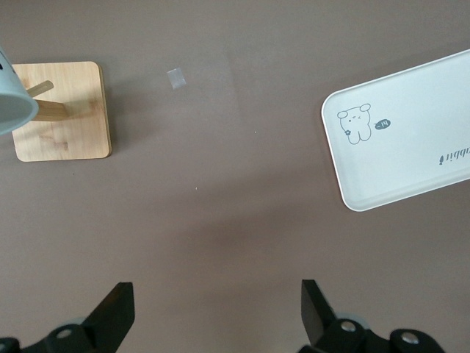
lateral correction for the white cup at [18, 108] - left
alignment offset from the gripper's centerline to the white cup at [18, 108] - left 20 cm; up 12 cm
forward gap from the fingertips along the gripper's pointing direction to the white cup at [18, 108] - 11 cm
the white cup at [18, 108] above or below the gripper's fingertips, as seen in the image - above
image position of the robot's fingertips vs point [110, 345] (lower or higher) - higher
